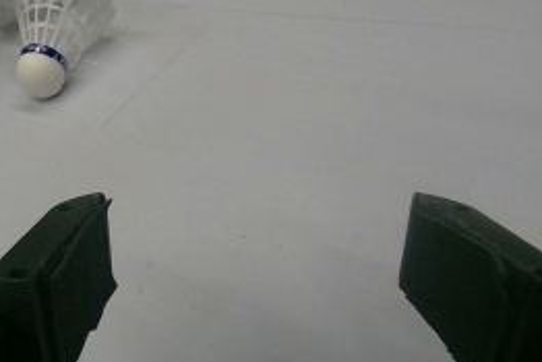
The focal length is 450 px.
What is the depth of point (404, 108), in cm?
20.3
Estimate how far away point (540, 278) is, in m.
0.066
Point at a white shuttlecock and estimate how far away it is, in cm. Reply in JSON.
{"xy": [65, 9], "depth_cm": 25.1}
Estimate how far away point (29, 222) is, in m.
0.187
